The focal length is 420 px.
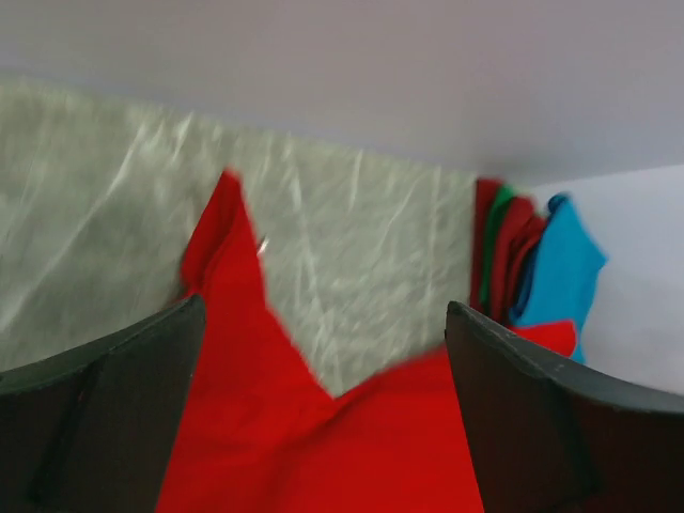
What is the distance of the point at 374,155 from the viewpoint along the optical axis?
0.424 m

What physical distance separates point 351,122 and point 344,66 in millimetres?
92

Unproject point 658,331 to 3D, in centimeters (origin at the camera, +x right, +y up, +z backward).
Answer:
(50.6, -11.5, -65.7)

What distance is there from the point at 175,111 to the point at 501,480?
27.1 cm

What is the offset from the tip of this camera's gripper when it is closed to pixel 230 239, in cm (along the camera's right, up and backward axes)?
(-6.8, 3.1, -13.4)

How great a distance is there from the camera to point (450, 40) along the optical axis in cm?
22.0

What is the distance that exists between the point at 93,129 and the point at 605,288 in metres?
0.763

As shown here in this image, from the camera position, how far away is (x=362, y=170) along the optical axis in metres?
0.410

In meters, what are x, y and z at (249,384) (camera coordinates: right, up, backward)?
(-0.064, -0.088, -0.294)

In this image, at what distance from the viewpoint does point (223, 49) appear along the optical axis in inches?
8.33

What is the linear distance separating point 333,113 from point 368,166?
0.109 m

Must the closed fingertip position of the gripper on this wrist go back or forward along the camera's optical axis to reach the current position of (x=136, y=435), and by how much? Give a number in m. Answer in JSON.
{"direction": "back", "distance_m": 0.049}

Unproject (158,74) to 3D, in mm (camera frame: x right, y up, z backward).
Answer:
(-101, 103, -231)

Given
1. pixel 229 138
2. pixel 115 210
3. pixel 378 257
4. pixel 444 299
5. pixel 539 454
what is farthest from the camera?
pixel 444 299

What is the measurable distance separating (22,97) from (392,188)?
32.0 cm

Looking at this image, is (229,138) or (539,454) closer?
(539,454)

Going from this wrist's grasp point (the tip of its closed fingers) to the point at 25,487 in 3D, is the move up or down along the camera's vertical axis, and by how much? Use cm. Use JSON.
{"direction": "down", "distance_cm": 2.0}

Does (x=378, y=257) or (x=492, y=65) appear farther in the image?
(x=378, y=257)

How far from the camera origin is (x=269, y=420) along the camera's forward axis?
0.308 metres

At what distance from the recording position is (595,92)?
12.26 inches

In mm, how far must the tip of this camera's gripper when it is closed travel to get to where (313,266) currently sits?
208

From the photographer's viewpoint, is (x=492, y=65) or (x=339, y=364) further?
(x=339, y=364)

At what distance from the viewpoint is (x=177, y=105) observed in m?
0.268

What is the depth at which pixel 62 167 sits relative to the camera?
0.223 meters

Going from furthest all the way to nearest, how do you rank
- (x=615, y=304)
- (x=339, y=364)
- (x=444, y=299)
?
1. (x=615, y=304)
2. (x=444, y=299)
3. (x=339, y=364)

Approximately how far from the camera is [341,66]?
0.240m

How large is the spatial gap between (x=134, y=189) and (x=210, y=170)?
0.178ft
